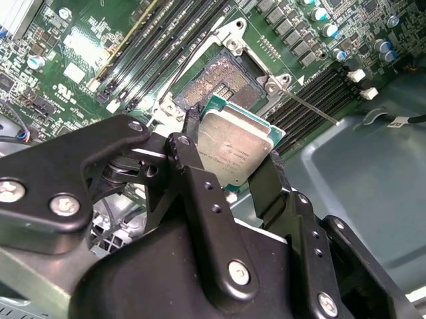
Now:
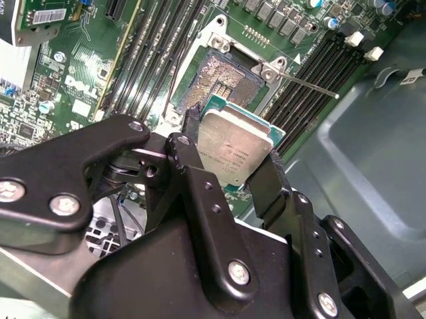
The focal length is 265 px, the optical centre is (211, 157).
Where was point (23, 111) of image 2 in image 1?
[7, 60]
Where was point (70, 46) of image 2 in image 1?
[79, 6]
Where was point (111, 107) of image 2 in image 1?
[108, 80]
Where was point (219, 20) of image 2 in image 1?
[238, 23]
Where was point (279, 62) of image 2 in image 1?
[284, 78]
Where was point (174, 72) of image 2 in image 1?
[183, 61]
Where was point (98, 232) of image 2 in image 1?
hidden
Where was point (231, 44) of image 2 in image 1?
[244, 49]
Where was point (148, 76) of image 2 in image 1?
[154, 58]
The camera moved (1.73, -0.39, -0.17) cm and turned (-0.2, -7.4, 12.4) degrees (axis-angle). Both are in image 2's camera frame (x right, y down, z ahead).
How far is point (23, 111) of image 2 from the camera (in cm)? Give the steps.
Match in image 1: (7, 60)
Lens distortion: small
With the camera's turn undone = (7, 60) rotated by (0.2, 7.4, -12.4) degrees = (42, 106)
Parallax in x = 42 − 23 = 19 px
Pixels from centre = 42 − 211 = -169 px
Depth = (focal length × move right − pixels from centre × move ahead) ÷ parallax = (265 × 1.73 − (-169) × (-0.17)) ÷ 19 = (458.45 − 28.73) ÷ 19 = 429.72 ÷ 19 = 22.6 cm
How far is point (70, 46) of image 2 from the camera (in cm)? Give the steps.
Match in image 1: (79, 6)
Lens distortion: small
With the camera's turn undone = (79, 6) rotated by (0.2, 7.4, -12.4) degrees = (92, 40)
Parallax in x = 92 − 70 = 22 px
Pixels from centre = 92 − 211 = -119 px
Depth = (focal length × move right − pixels from centre × move ahead) ÷ parallax = (265 × 1.73 − (-119) × (-0.17)) ÷ 22 = (458.45 − 20.23) ÷ 22 = 438.22 ÷ 22 = 19.9 cm
